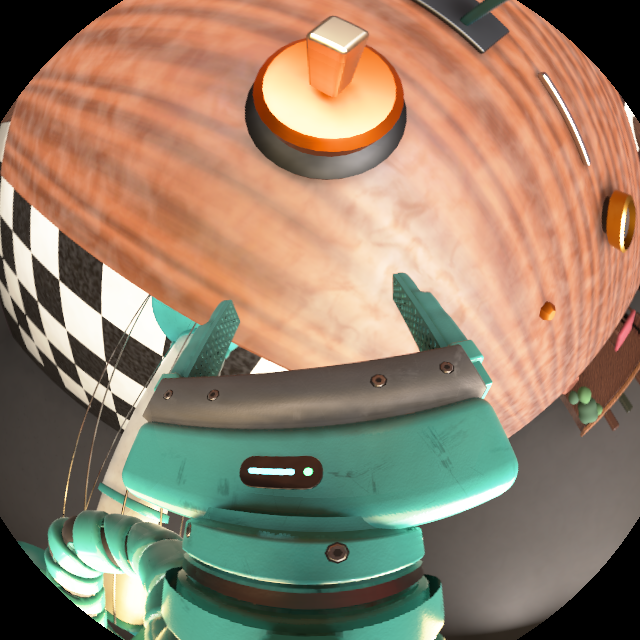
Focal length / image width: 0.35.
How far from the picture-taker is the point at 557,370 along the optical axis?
364 mm

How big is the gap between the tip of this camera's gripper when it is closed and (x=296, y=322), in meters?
0.112

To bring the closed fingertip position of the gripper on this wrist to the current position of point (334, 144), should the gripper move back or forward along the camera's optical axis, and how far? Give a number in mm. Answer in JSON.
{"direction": "back", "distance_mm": 41}

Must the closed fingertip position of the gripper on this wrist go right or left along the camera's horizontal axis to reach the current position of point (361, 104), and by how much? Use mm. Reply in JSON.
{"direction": "right", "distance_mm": 31}

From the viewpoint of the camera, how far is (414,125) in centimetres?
14.1

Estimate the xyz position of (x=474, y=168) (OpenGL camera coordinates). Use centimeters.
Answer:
(15.9, 15.6, -15.7)

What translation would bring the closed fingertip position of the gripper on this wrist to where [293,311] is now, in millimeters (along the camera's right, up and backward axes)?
(-24, -5, -100)

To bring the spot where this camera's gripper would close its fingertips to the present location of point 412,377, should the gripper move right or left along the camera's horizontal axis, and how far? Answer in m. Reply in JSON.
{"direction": "right", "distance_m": 0.031}

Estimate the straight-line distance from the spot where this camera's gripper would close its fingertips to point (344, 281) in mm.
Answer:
90

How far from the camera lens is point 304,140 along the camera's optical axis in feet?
0.359

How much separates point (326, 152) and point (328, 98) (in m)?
0.039

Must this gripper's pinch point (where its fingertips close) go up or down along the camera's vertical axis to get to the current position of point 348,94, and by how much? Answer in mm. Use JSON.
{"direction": "up", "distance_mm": 123}

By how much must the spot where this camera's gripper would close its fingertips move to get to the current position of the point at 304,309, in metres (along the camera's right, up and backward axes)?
(-0.011, -0.003, -0.099)

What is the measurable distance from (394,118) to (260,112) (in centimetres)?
8.6

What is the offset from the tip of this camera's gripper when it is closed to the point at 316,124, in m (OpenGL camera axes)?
(0.004, 0.104, 0.051)

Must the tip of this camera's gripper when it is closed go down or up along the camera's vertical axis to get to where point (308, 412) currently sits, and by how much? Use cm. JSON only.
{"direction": "down", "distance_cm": 3.8}

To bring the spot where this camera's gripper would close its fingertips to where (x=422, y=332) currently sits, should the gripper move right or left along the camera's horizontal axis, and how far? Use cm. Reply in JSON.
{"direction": "right", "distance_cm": 5.5}

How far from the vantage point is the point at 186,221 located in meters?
0.189

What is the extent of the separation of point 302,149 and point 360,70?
0.071 meters

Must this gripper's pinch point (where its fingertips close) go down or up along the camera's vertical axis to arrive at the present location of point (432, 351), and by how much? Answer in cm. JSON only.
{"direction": "down", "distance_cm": 2.4}
